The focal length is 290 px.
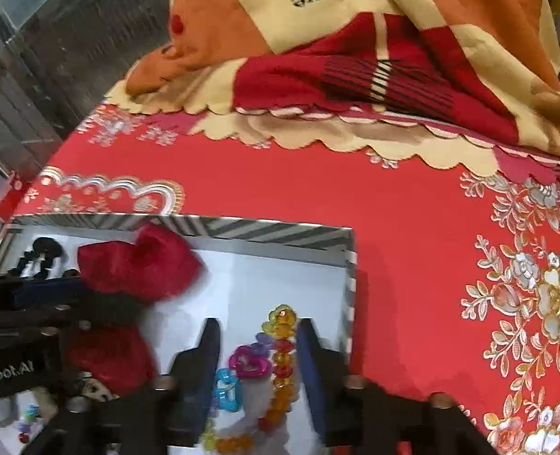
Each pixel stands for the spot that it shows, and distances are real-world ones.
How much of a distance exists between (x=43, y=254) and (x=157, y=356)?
0.158 m

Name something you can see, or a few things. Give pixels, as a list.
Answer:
- coloured bead bracelet (279,372)

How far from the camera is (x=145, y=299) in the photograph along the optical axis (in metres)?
0.162

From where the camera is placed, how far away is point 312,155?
21.8 centimetres

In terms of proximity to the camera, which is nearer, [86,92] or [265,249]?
[265,249]

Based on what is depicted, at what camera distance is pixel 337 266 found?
15.8 cm

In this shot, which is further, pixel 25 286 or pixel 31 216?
pixel 31 216

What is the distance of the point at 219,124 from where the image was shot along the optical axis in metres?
0.257

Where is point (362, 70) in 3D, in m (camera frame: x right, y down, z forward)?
(0.078, -0.144, 0.229)

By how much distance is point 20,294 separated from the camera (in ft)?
0.367

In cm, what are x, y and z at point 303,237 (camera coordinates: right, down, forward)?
(1.2, 0.5, 14.3)

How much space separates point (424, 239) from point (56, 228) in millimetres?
297

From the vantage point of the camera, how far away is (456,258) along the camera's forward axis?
15.5 cm

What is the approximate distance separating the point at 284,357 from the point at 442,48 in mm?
294

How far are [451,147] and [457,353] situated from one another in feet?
0.520

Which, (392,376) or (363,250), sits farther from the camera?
(363,250)

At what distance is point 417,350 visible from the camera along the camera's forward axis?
131 mm

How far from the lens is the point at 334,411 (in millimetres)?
70
